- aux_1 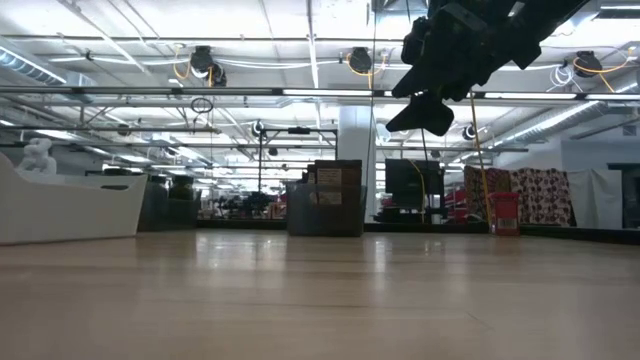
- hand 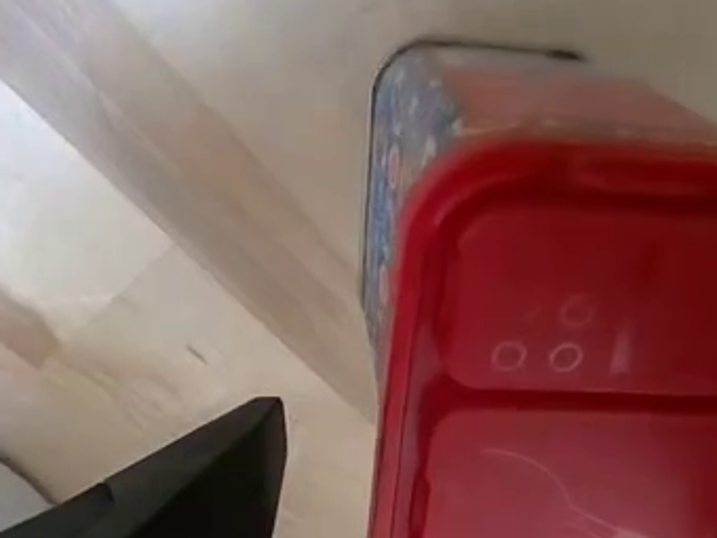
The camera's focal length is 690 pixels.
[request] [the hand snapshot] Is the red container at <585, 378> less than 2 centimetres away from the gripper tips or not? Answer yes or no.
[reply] no
